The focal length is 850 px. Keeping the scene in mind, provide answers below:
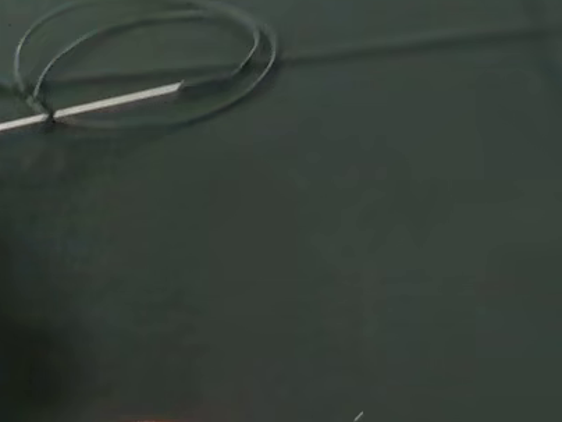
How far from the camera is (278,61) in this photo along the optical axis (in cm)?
57.0

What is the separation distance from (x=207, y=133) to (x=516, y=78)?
7.52 inches

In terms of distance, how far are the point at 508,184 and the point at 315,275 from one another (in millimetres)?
118

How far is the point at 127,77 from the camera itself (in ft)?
1.894

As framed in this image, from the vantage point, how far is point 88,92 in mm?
568

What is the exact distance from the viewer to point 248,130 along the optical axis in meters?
0.515

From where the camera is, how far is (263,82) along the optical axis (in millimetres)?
553

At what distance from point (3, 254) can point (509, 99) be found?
0.301 meters

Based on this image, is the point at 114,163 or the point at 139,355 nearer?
the point at 139,355

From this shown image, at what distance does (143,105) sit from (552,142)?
252 millimetres

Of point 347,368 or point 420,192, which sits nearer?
point 347,368

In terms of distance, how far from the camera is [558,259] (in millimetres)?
403

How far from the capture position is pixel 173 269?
1.414ft

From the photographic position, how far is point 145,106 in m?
0.548

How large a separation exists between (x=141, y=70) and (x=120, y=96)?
1.22 inches

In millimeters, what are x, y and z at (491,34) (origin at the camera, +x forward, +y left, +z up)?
(563, -138, 116)

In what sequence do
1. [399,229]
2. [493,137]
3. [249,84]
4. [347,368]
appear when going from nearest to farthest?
[347,368] → [399,229] → [493,137] → [249,84]

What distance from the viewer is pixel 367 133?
49.8cm

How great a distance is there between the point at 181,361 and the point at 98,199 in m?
0.135

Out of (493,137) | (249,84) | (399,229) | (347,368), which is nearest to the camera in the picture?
(347,368)

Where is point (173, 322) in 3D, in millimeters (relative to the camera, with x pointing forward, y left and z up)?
(403, 51, -53)

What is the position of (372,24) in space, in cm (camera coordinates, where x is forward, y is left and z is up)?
(59.1, -6.3, 12.8)

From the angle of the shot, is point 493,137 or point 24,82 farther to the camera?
point 24,82
